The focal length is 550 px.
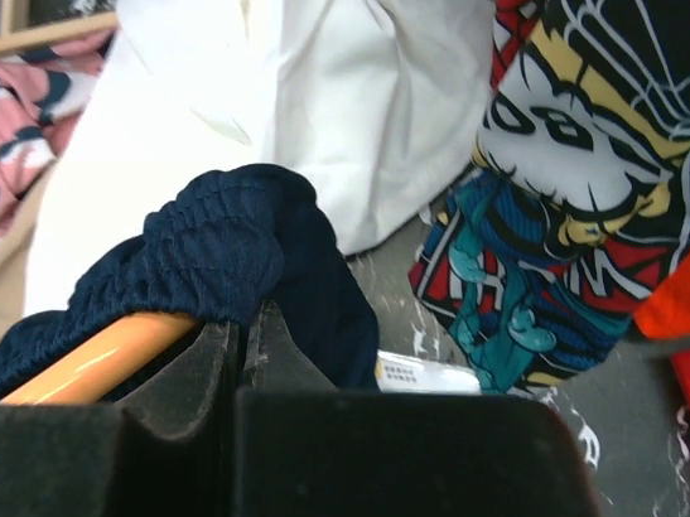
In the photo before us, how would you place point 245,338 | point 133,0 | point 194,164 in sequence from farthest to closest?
point 133,0
point 194,164
point 245,338

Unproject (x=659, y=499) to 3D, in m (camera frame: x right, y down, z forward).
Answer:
(0.197, 0.153, 0.375)

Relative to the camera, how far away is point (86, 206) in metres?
0.391

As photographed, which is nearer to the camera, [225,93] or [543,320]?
[543,320]

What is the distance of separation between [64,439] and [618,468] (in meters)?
0.419

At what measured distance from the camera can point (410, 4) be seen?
0.403 meters

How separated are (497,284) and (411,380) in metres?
0.093

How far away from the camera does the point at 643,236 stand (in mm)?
213

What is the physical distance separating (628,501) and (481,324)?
0.470 ft

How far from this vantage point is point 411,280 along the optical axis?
1.349 feet

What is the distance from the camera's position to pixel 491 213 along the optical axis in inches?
12.91

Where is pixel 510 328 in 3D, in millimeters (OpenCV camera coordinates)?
(101, 43, 356)

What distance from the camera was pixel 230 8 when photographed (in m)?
0.350

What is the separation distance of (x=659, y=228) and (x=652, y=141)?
4.5 cm

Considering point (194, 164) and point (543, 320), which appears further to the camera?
point (194, 164)

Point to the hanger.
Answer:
(93, 362)

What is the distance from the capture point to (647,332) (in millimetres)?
368

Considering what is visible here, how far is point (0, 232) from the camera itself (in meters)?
0.430
